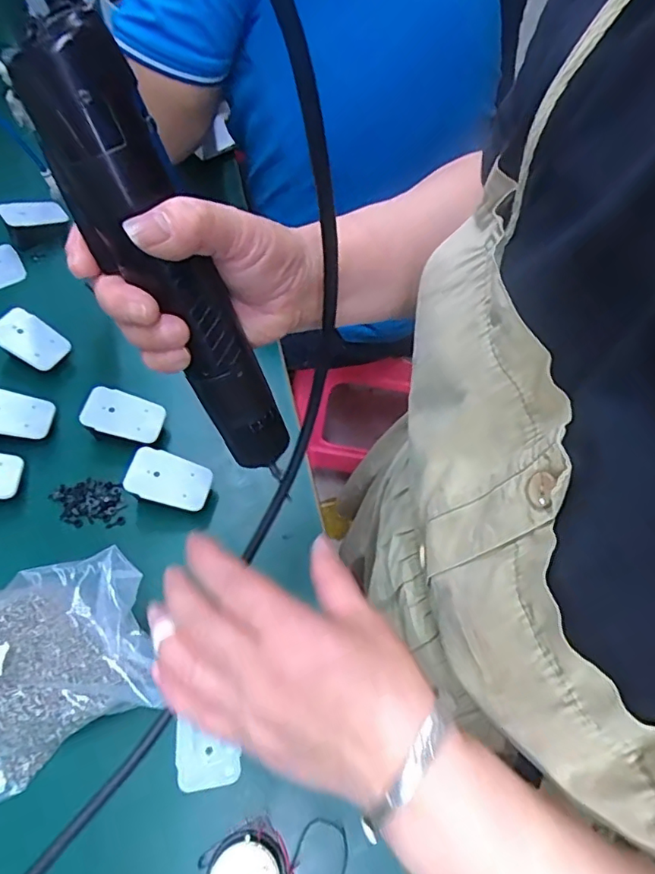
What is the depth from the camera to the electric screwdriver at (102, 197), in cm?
24.4
